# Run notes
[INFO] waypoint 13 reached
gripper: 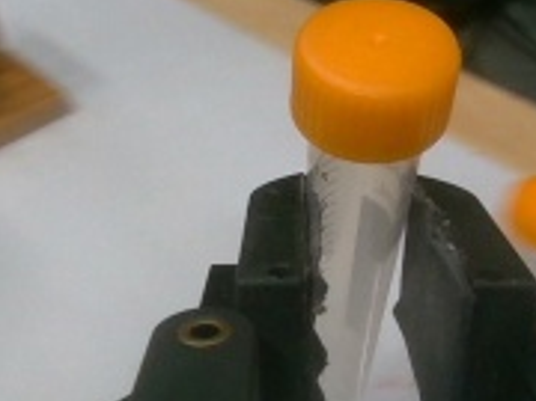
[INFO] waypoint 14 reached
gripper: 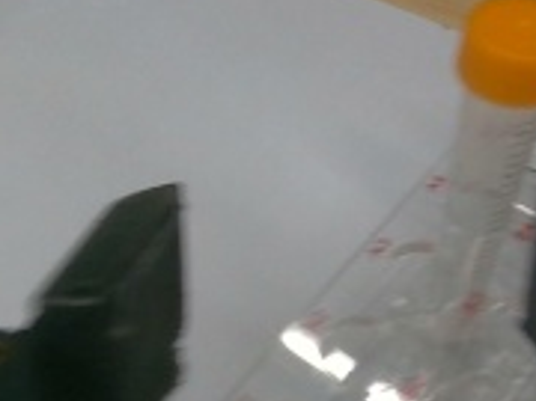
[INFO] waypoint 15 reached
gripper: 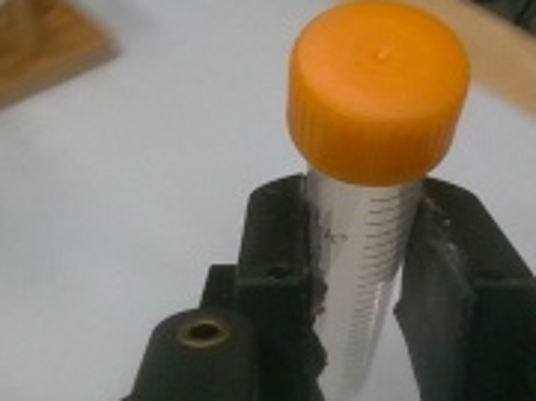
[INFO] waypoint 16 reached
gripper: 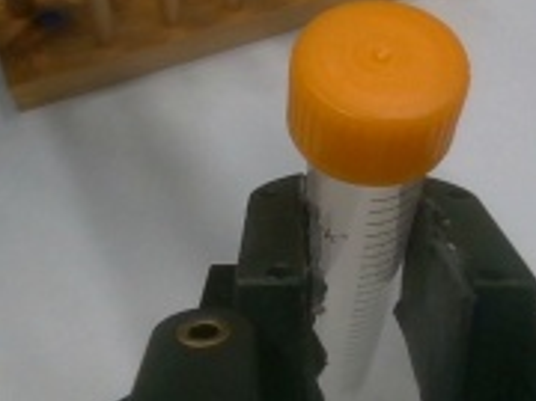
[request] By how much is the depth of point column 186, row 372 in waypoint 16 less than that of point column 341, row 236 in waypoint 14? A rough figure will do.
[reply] 7 inches
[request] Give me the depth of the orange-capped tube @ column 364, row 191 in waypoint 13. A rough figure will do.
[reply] approx. 3 inches
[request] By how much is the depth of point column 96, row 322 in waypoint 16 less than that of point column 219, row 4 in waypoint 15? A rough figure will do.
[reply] 8 inches
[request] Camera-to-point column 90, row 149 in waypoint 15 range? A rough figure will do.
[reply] approx. 13 inches
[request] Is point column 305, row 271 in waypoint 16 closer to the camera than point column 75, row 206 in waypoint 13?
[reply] yes
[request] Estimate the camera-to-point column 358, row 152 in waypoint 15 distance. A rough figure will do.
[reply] approx. 2 inches
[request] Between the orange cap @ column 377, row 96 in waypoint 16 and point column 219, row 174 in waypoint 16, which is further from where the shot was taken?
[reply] point column 219, row 174 in waypoint 16
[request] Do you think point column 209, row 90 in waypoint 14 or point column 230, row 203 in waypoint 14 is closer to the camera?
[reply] point column 230, row 203 in waypoint 14
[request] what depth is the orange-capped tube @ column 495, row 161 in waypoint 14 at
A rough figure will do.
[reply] approx. 5 inches
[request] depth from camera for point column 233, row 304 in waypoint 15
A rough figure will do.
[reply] approx. 3 inches
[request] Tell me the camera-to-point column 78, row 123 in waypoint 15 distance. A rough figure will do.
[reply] approx. 13 inches
